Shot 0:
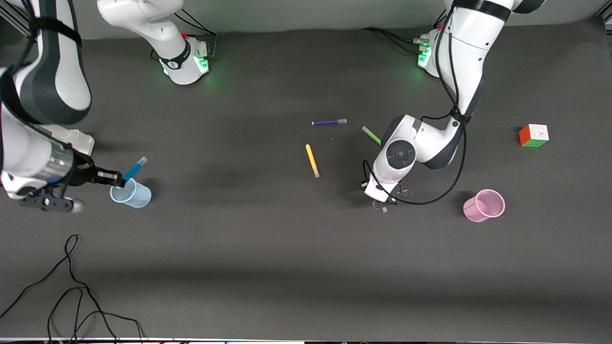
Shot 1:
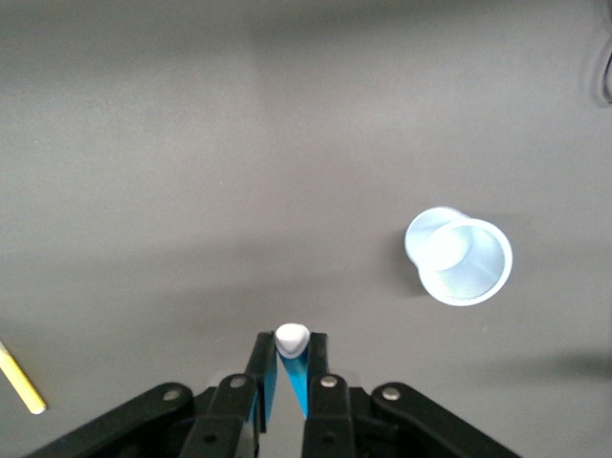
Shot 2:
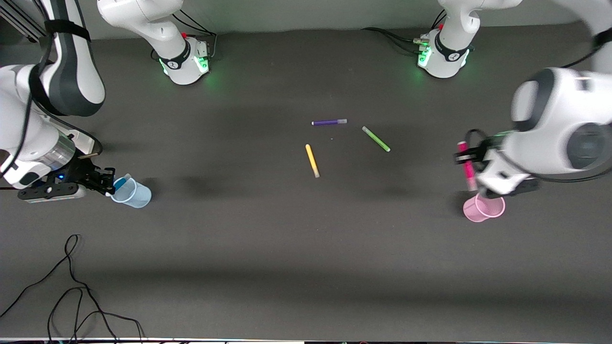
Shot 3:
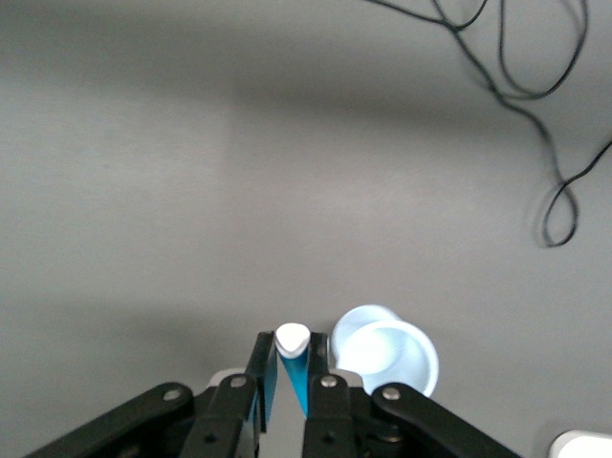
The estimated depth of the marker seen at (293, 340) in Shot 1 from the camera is 5.9 in.
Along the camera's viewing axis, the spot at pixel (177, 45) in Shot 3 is 16.8 in out.
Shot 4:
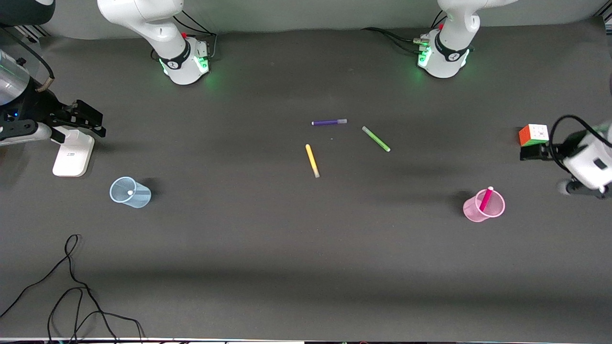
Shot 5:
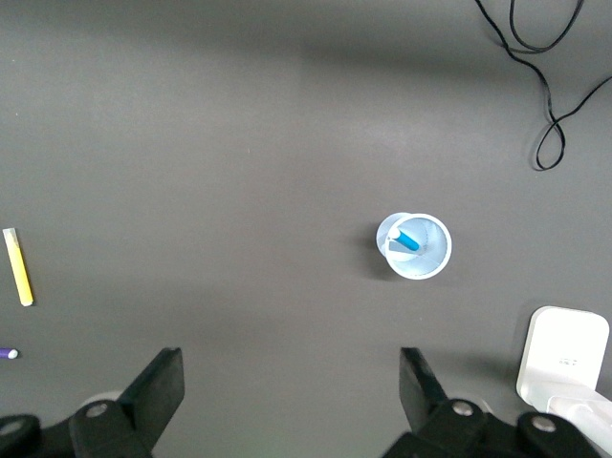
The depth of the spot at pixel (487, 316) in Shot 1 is 18.8 in.
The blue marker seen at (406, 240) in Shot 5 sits 20.5 in from the camera.
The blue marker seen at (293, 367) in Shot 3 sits 6.1 in from the camera.
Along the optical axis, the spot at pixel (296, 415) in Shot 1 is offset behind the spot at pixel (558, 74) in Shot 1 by 5.0 in.
